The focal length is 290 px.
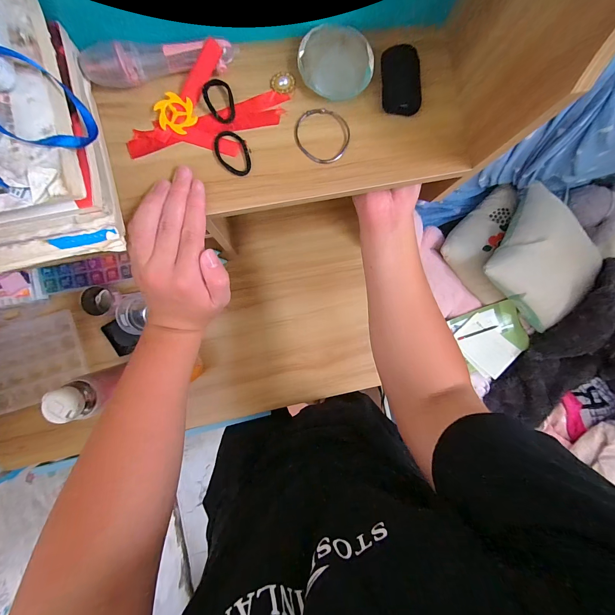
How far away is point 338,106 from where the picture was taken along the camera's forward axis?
0.309 m

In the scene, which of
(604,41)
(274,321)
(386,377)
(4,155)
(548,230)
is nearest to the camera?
(604,41)

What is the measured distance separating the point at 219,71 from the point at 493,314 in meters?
1.018

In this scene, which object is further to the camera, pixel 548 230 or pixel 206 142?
pixel 548 230

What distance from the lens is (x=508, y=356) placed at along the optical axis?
3.123ft

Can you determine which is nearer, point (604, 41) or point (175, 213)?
point (604, 41)

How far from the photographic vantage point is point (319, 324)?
0.708m

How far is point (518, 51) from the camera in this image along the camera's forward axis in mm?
246

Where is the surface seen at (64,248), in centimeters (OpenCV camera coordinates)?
(-23.0, -5.6, 27.7)

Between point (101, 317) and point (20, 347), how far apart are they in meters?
0.163

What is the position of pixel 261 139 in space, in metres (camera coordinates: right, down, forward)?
(-0.048, -0.176, 0.305)

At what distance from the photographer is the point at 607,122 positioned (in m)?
0.580

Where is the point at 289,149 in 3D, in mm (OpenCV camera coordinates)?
(-19, -167, 308)

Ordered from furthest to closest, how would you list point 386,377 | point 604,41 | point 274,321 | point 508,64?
point 274,321
point 386,377
point 508,64
point 604,41

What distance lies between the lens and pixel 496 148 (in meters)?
0.288

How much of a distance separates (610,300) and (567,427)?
43.4 cm

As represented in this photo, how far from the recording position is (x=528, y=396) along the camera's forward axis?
940mm

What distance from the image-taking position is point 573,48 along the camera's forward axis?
20.8 centimetres

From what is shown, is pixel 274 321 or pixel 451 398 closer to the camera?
pixel 451 398

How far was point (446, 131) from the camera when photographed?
313mm

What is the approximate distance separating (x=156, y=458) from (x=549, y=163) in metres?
1.044

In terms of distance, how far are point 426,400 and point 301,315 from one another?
0.418m

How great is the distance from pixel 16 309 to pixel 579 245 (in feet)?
4.625
